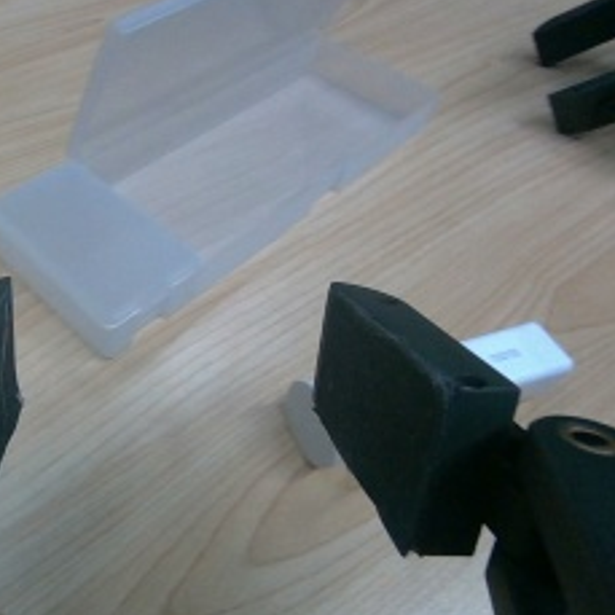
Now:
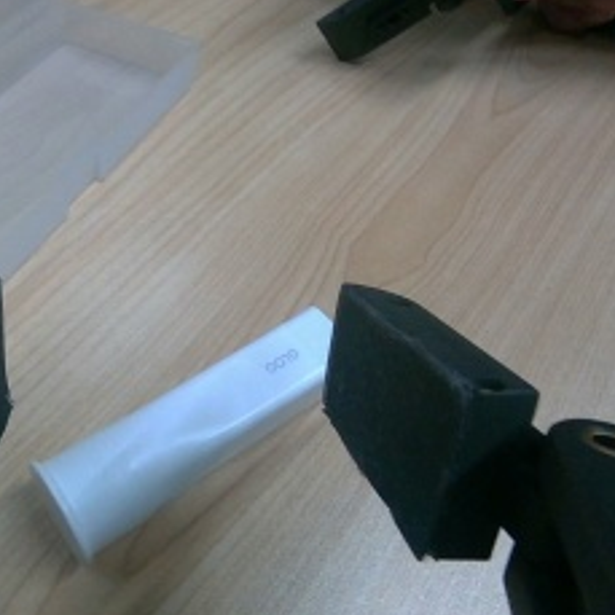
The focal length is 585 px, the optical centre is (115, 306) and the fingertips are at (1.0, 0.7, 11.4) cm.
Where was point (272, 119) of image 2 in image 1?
[492, 170]
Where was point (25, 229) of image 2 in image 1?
[278, 214]
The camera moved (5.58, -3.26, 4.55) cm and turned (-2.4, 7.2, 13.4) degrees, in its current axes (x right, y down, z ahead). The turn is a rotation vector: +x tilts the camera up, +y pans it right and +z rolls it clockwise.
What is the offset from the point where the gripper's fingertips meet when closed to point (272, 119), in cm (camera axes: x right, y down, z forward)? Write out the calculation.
Same point in image 1: (492, 170)
Lens distortion: small
With the camera's turn undone = (492, 170) rotated by (2.4, -7.2, -13.4) degrees = (359, 82)
Disparity in x = 359 − 272 = 87 px
Pixels from centre = 359 − 115 = 244 px
Depth = (focal length × move right − pixels from centre × move ahead) ÷ disparity = (585 × 5.58 − 244 × 4.55) ÷ 87 = (3264.3 − 1110.2) ÷ 87 = 2154.1 ÷ 87 = 24.8 cm
Right of the camera = (x − centre x) × depth ÷ focal length = (272 − 115) × 24.8 ÷ 585 = 6.7 cm
Down from the camera = (y − centre y) × depth ÷ focal length = (119 − 306) × 24.8 ÷ 585 = -7.9 cm
From the fingertips = (right, down, depth) − fingertips = (6.7, -7.9, 24.8) − (1.0, 0.7, 11.4) = (5.7, -8.6, 13.4) cm
Is that point where the fingertips would close? no
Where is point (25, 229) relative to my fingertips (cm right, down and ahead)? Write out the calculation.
Same point in image 1: (278, 214)
Lens distortion: small
With the camera's turn undone = (278, 214) rotated by (2.4, -7.2, -13.4) degrees = (175, 165)
Disparity in x = 175 − 25 = 150 px
Pixels from centre = 175 − 115 = 60 px
Depth = (focal length × move right − pixels from centre × move ahead) ÷ disparity = (585 × 5.58 − 60 × 4.55) ÷ 150 = (3264.3 − 273) ÷ 150 = 2991.3 ÷ 150 = 19.9 cm
Right of the camera = (x − centre x) × depth ÷ focal length = (25 − 115) × 19.9 ÷ 585 = -3.1 cm
Down from the camera = (y − centre y) × depth ÷ focal length = (229 − 306) × 19.9 ÷ 585 = -2.6 cm
From the fingertips = (right, down, depth) − fingertips = (-3.1, -2.6, 19.9) − (1.0, 0.7, 11.4) = (-4.1, -3.3, 8.5) cm
Is that point where the fingertips would close? no
